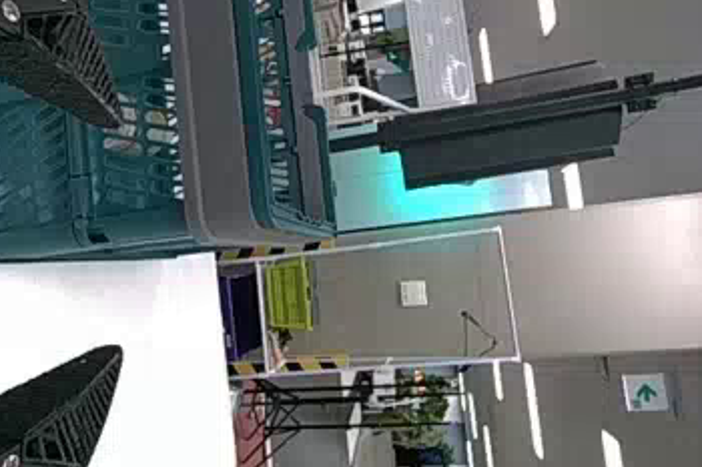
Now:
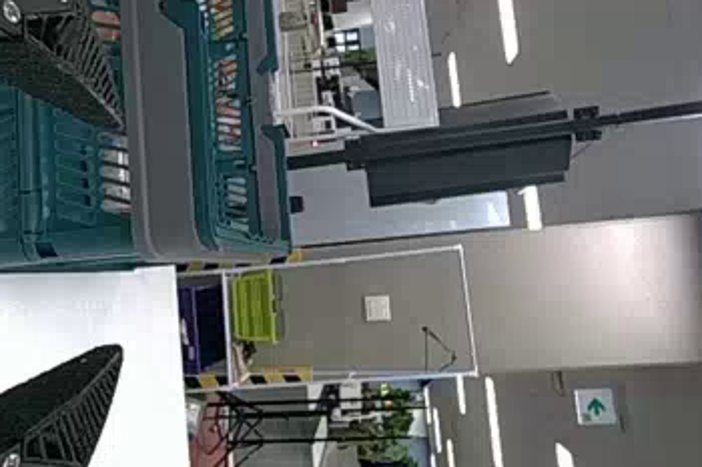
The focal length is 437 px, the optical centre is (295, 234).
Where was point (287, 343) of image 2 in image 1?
[322, 330]
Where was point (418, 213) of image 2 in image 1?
[453, 195]
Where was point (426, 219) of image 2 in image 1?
[461, 201]
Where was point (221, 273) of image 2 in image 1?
[255, 261]
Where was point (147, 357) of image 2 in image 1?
[187, 346]
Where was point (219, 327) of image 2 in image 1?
[255, 315]
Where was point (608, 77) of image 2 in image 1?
[659, 43]
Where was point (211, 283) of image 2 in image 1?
[246, 271]
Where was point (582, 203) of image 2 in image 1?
[629, 180]
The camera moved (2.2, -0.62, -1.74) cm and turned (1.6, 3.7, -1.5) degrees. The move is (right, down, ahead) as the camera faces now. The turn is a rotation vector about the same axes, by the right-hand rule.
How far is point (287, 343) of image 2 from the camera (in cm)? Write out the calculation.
Match in image 1: (322, 330)
Lens distortion: small
With the camera's turn undone = (322, 330) rotated by (-1.6, -3.7, 1.5) degrees = (291, 343)
Shift in x = 291 − 287 = 4 px, too small to triangulate
Estimated depth ≈ 235.8 cm
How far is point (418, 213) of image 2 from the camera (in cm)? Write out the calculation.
Match in image 1: (453, 195)
Lens distortion: small
With the camera's turn undone = (453, 195) rotated by (-1.6, -3.7, 1.5) degrees = (422, 212)
Shift in x = 422 − 418 = 4 px, too small to triangulate
Estimated depth ≈ 229.5 cm
